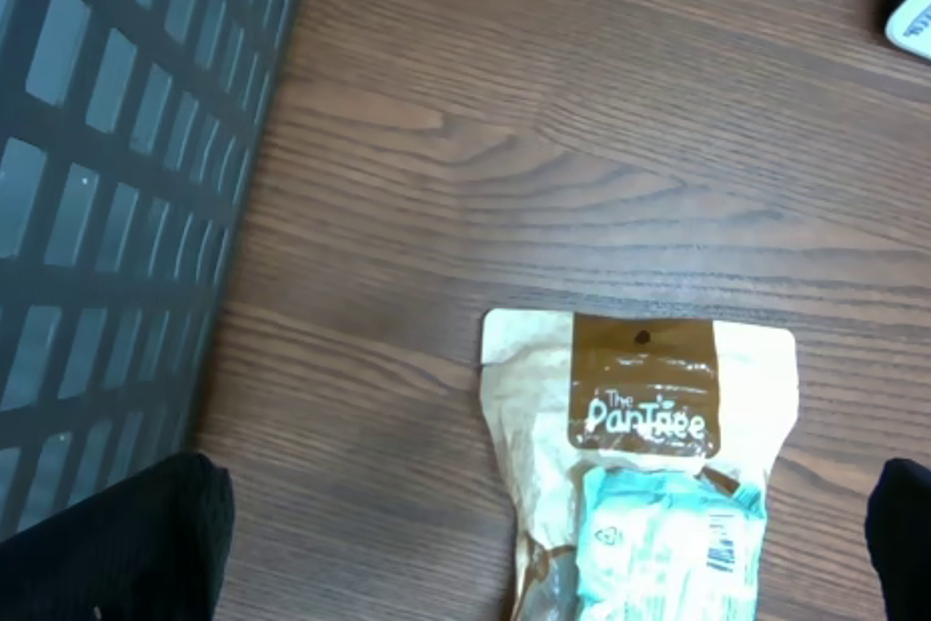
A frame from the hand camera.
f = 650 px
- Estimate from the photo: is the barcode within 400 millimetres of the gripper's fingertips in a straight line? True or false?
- true
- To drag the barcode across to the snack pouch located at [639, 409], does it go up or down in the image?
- up
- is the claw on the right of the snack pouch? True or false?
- false
